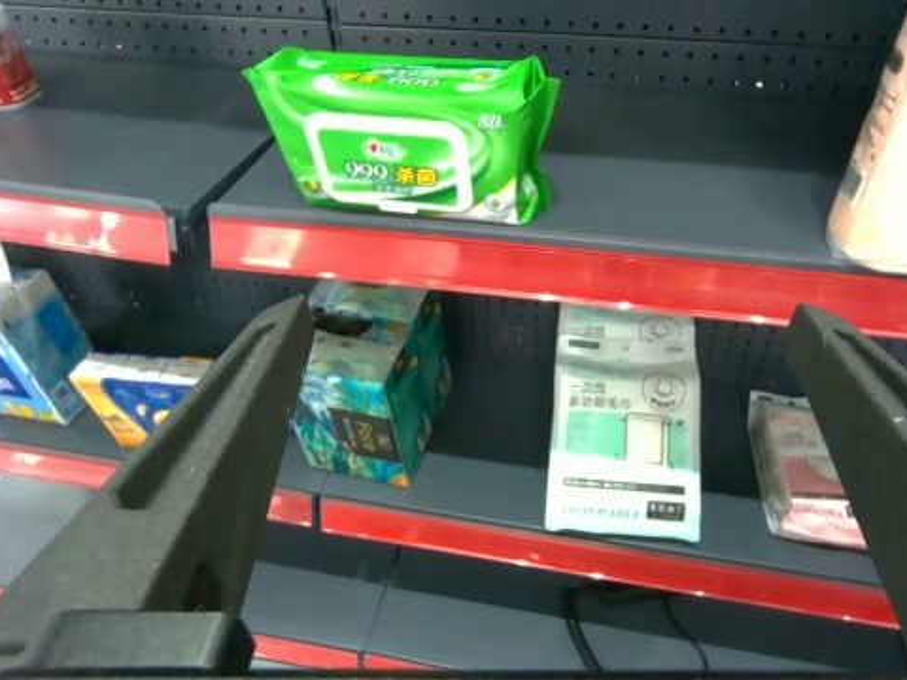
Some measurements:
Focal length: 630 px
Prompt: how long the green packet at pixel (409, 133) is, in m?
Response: Somewhere around 0.177 m.

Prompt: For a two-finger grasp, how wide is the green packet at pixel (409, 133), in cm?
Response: Best guess: 10.3 cm.

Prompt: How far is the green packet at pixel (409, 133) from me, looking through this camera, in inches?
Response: Estimated at 15.4 in.

